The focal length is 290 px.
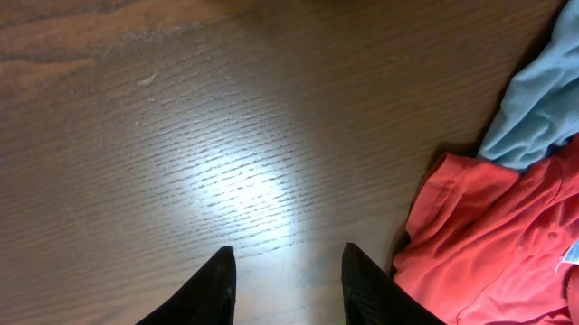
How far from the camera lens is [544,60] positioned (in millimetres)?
180

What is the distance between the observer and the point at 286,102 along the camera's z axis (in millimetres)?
180

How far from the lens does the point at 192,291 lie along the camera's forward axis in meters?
0.065

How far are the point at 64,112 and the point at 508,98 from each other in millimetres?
274

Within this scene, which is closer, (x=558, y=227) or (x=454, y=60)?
(x=454, y=60)

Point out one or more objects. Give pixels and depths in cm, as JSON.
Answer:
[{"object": "glossy worktop", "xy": [227, 117], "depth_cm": 18.0}, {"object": "red garment", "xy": [489, 243], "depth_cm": 22.5}, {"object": "light blue garment", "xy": [544, 99], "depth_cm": 19.3}]

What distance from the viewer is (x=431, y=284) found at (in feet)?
0.803

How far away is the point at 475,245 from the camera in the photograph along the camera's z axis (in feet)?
0.734

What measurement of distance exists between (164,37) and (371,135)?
0.453 feet

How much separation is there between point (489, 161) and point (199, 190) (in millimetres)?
204

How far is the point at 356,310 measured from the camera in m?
0.080

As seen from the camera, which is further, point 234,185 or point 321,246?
point 321,246

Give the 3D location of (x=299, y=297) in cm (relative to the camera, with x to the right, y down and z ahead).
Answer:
(1.2, 12.2, 26.2)

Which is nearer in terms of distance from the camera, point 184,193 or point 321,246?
point 184,193

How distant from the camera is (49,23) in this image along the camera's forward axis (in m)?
0.146

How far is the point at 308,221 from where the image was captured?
0.735ft

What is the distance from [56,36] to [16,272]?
176mm

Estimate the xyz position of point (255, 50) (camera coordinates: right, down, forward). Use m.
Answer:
(-0.017, -0.062, 0.164)
